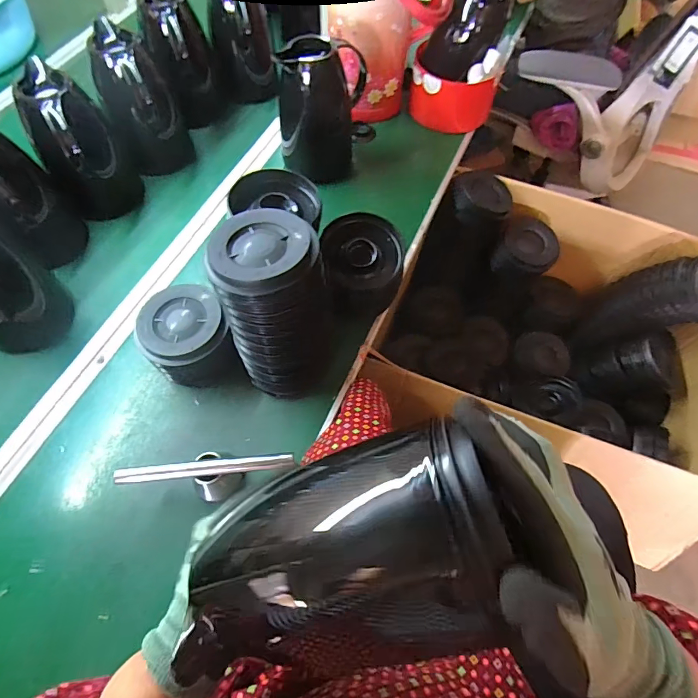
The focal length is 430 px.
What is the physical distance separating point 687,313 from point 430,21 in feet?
2.287

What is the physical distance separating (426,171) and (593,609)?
86.8 centimetres

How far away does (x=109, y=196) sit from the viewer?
726mm

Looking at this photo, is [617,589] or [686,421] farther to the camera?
[686,421]

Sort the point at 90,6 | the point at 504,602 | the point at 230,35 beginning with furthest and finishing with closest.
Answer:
the point at 90,6, the point at 230,35, the point at 504,602

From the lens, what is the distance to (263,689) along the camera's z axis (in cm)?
35.5

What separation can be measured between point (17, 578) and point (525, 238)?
947mm

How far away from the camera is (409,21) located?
2.480ft

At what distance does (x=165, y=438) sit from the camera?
577 mm

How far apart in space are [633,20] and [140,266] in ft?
6.547

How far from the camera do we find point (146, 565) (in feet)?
1.675

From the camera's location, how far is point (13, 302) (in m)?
0.592

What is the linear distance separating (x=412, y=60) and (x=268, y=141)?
1.095 feet

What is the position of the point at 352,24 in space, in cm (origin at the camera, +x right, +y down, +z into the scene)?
(0.6, -56.3, 74.0)

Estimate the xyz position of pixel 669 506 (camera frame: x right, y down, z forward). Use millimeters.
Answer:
(467, 229, 622)

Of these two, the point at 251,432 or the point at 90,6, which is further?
the point at 90,6

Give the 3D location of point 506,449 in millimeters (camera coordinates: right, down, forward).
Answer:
(83, 53, 227)

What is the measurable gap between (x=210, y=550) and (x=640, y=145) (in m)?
1.628

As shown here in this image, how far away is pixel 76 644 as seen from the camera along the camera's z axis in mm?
474

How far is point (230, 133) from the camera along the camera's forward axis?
0.890 m

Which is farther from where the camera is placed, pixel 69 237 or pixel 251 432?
pixel 69 237

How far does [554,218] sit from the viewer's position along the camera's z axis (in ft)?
2.987

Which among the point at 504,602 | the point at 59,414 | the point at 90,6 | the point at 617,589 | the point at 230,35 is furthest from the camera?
the point at 90,6
